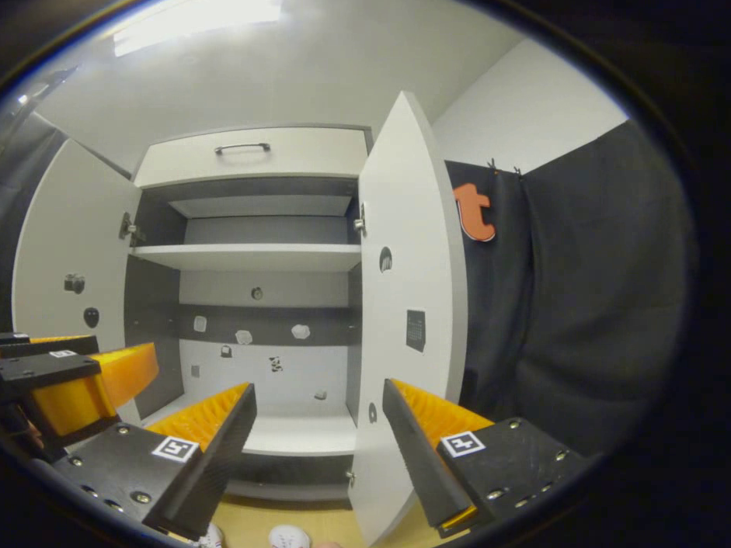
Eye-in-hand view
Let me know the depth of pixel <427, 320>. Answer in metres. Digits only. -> 0.209
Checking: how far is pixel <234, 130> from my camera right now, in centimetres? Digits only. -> 42.3
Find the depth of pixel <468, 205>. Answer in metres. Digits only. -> 0.889
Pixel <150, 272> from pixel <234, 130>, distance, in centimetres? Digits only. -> 43.9
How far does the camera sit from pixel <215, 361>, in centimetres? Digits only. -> 58.0
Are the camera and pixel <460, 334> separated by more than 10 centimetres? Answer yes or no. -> Yes.
